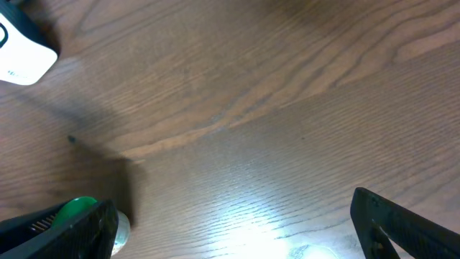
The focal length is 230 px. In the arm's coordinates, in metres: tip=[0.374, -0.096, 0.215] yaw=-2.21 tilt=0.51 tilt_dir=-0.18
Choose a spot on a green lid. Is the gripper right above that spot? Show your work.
Green lid: pixel (77, 204)
Going straight down, the gripper lands at: (269, 158)
Error right in the image ≈ -0.249 m
Error up in the image ≈ -0.063 m
Image right, in the arm's axes = (cos(yaw), sin(yaw)) = (cos(-2.21), sin(-2.21)) = (-0.597, -0.803)
Image up, in the arm's axes = (-sin(yaw), cos(yaw)) = (0.803, -0.597)
Move = error right × image right + error up × image up = -0.249 × (-0.597, -0.803) + (-0.063) × (0.803, -0.597) = (0.098, 0.238) m
Target = tip + move = (0.374, -0.096) + (0.098, 0.238) = (0.472, 0.142) m
Length of the move = √(0.098² + 0.238²) = 0.257 m
Lined up (within 0.02 m)? 0.257 ≥ 0.02, so no
